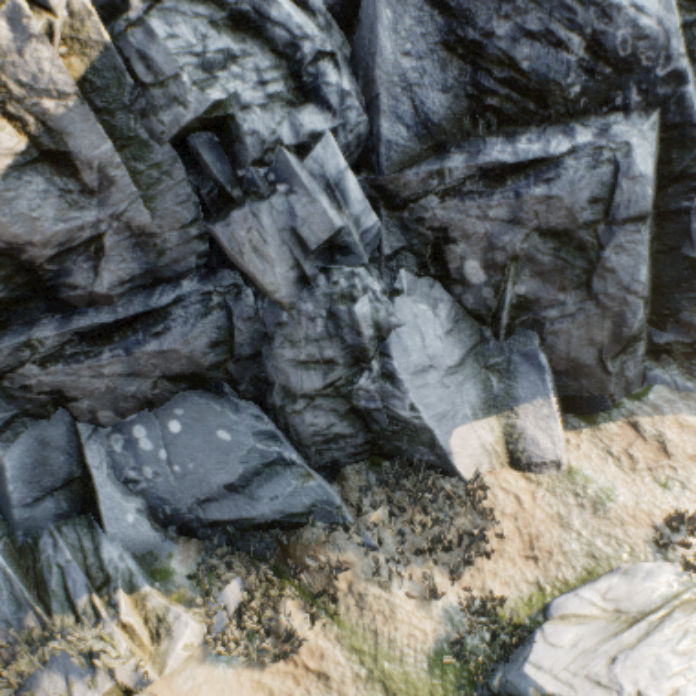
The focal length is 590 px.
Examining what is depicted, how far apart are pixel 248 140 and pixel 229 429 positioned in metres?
3.97

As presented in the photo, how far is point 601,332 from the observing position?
31.4ft

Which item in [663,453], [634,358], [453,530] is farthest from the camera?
[634,358]

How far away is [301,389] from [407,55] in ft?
16.4

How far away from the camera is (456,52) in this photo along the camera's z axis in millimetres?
9026

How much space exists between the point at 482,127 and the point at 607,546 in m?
6.61

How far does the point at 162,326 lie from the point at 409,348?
3549 millimetres

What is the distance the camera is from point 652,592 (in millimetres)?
7653

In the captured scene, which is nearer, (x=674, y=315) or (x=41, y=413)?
(x=41, y=413)

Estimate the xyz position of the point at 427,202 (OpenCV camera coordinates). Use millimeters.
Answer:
(1212, -2123, 8907)

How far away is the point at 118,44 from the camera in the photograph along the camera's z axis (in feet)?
23.4

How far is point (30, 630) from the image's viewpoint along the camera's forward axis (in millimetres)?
7388

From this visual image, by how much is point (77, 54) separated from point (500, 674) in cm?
887

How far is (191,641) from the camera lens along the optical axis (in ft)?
24.2

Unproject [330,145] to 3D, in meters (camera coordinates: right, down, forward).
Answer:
(-0.21, -2.67, 8.19)

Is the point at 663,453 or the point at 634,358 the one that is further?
the point at 634,358

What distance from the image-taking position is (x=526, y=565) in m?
8.21

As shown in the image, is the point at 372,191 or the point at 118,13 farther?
the point at 372,191

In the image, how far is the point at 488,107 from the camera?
9249 mm

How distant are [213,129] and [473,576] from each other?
274 inches

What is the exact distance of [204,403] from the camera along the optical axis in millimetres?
8823

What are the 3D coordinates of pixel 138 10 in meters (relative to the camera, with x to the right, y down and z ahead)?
(-2.31, -3.72, 7.10)

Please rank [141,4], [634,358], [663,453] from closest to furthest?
[141,4] → [663,453] → [634,358]
